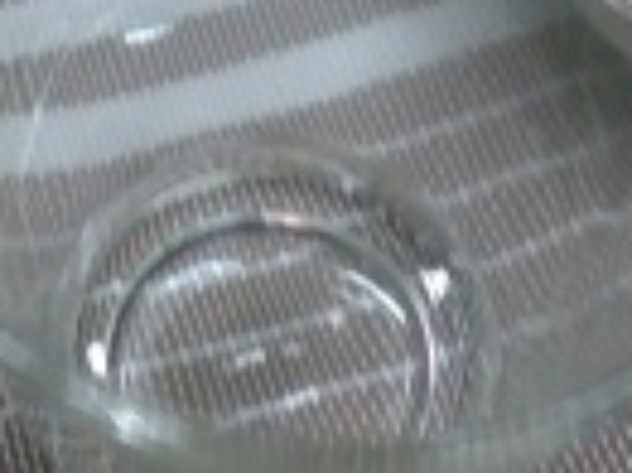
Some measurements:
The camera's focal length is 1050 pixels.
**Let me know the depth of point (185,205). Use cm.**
17cm

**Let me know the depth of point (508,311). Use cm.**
16cm

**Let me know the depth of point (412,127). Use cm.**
17cm

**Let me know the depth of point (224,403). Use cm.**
15cm

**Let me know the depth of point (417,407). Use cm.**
15cm

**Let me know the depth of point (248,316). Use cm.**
16cm

